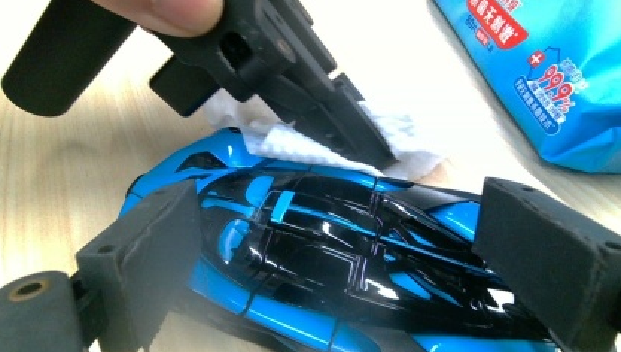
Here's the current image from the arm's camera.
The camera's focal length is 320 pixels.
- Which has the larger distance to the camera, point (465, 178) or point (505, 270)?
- Point (465, 178) is deeper.
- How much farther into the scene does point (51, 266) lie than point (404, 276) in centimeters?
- Point (51, 266) is farther by 2.9 centimetres.
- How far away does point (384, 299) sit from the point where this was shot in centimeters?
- It's 8.5 centimetres away.
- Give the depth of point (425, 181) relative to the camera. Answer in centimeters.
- About 14.8 centimetres.
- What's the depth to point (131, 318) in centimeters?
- Close to 5.5 centimetres.
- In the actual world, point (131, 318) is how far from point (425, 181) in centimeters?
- I get 12.6 centimetres.
